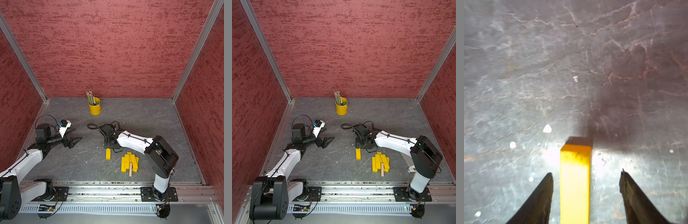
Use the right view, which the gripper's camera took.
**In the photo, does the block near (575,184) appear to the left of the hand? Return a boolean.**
true

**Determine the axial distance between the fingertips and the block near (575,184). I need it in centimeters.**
around 1.8 centimeters

